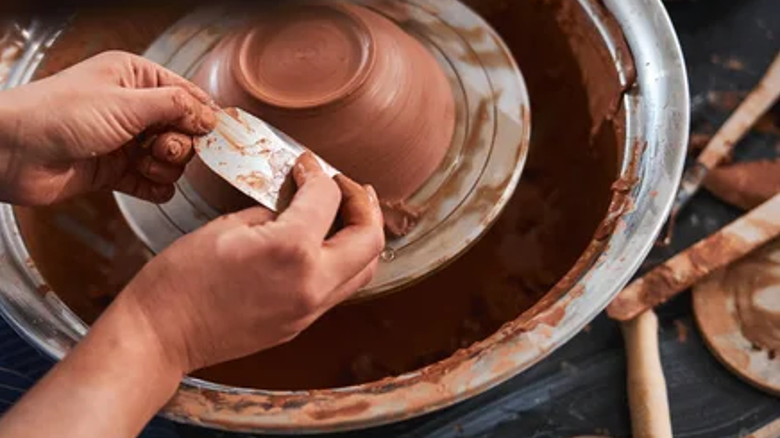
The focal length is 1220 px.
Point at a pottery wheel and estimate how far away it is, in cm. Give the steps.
Pixel: (467, 152)
Edges: (117, 195), (528, 124)
Size in the image = √((528 − 117)² + (195 − 124)²) = 417 px
Physical size ≈ 28.0 cm
Distance from the camera = focal length × physical size ÷ size in the image = 1220 × 28.0 ÷ 417 = 81.9 cm
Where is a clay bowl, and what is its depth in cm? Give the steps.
Pixel: (335, 93)
Edges: (206, 59), (453, 126)
Size in the image = √((453 − 206)² + (126 − 59)²) = 256 px
Physical size ≈ 16.3 cm
Distance from the camera = focal length × physical size ÷ size in the image = 1220 × 16.3 ÷ 256 = 77.7 cm
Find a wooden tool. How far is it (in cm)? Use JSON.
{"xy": [648, 395], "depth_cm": 77.1}
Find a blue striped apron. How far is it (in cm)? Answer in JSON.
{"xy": [4, 369], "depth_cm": 73.6}
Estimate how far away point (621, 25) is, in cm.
79.2
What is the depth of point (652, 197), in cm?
72.3
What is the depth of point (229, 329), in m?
0.631
